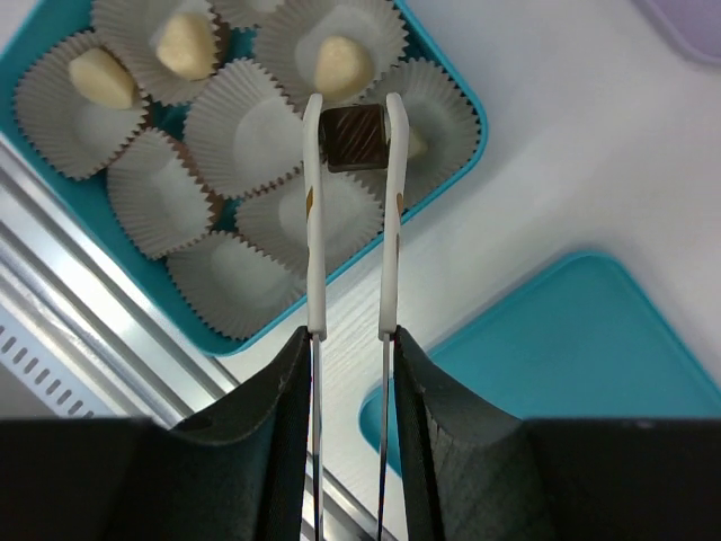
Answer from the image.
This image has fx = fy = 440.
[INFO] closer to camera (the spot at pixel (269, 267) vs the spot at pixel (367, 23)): The spot at pixel (367, 23)
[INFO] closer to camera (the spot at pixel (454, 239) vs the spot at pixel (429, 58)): The spot at pixel (429, 58)
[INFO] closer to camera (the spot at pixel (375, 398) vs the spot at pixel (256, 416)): The spot at pixel (256, 416)
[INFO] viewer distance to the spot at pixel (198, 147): 9.1 inches
